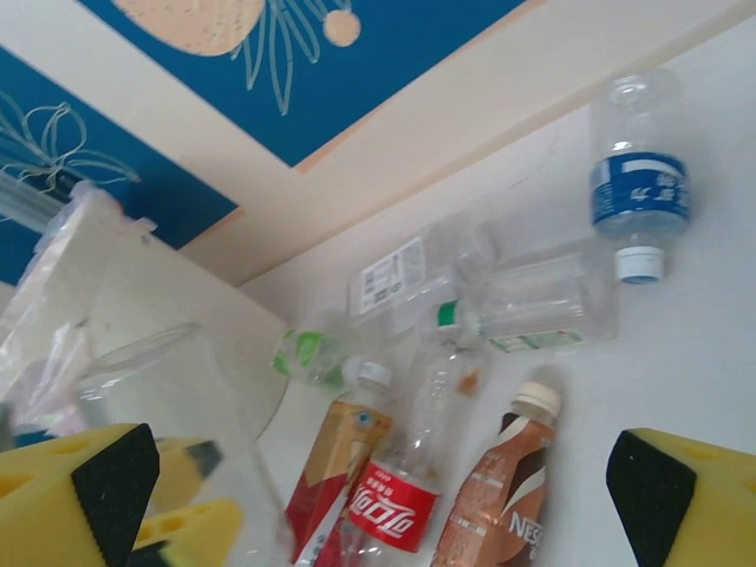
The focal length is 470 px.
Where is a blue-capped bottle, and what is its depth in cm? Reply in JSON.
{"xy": [639, 177], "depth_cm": 32.4}
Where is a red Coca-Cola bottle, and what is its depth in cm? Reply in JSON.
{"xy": [392, 504], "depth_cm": 33.9}
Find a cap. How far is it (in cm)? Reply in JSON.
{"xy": [639, 262], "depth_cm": 32.8}
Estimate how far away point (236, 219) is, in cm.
71.6
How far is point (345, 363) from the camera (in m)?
0.48
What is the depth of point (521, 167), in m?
0.50
